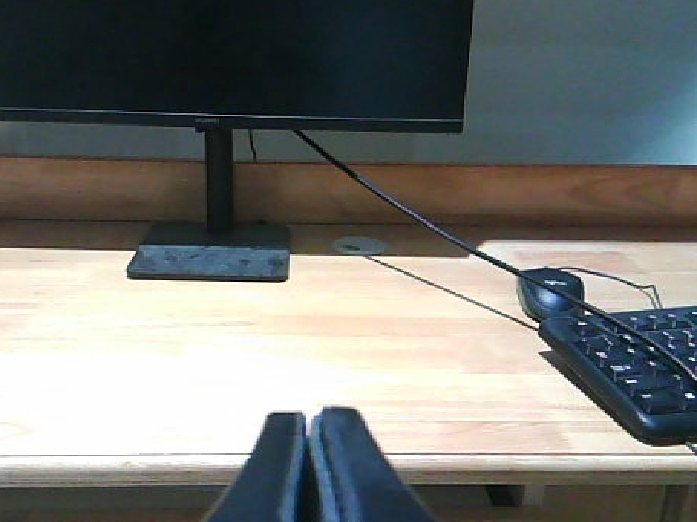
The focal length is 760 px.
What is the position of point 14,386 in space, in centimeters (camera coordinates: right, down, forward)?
(-25.9, 9.8, 57.9)

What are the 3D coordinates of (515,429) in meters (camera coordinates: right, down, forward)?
(0.123, 0.124, 0.564)

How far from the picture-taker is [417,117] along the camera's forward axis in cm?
81.1

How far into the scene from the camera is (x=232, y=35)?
2.543 feet

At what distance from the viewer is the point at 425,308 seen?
2.501ft

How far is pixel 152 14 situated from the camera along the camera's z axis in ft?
2.50

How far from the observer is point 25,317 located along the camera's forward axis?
697 mm

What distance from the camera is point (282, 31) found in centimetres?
77.7

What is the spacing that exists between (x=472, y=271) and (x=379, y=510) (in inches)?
31.21

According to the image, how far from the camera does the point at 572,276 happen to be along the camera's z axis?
2.531 ft

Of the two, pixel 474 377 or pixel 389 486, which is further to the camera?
pixel 474 377

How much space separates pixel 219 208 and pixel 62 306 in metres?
0.26

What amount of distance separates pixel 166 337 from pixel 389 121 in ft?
1.08

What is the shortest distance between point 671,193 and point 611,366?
1.726 ft

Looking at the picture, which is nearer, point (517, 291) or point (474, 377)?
point (474, 377)

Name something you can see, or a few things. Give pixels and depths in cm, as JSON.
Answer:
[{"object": "monitor stand", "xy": [206, 259], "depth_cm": 84.3}]

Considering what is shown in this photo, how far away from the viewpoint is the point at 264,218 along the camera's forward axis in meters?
0.99

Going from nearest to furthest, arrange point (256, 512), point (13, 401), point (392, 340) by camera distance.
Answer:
point (256, 512), point (13, 401), point (392, 340)
